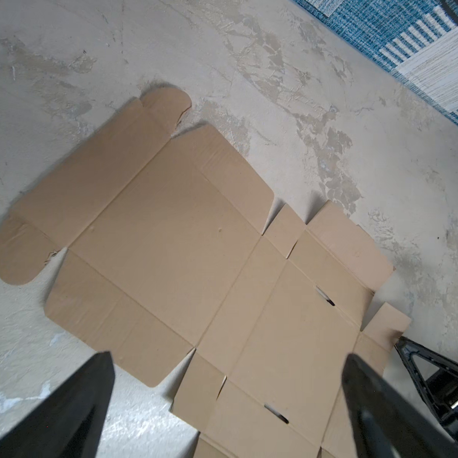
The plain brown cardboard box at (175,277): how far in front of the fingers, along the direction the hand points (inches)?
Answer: About 5.7 in.
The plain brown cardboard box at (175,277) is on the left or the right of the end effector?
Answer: Left.
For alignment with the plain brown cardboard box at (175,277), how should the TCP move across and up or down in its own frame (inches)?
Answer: 2.1 in left, 2.9 in down.
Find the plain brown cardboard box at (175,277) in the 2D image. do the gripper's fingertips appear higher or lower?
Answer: Lower.
